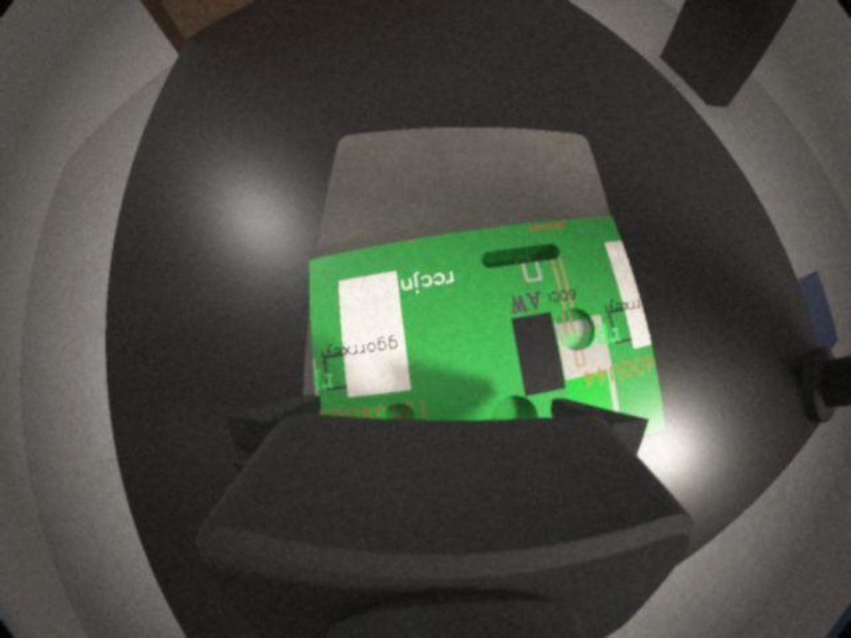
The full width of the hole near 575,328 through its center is 1 inch.
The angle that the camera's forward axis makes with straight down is 15°.
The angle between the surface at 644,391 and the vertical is 90°.
